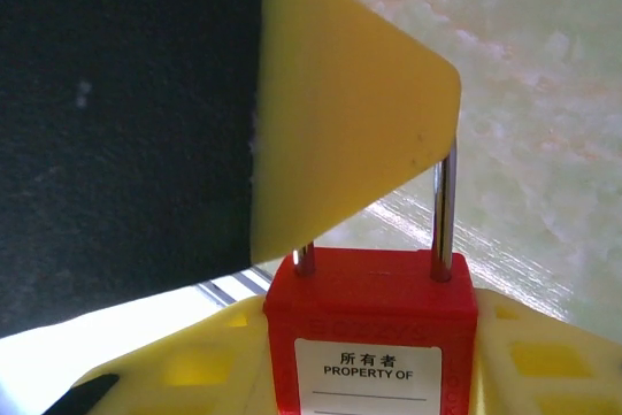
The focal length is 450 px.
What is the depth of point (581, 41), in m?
0.280
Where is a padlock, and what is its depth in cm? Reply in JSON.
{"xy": [373, 327], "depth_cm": 7.7}
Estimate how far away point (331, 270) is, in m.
0.088
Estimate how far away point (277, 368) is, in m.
0.080
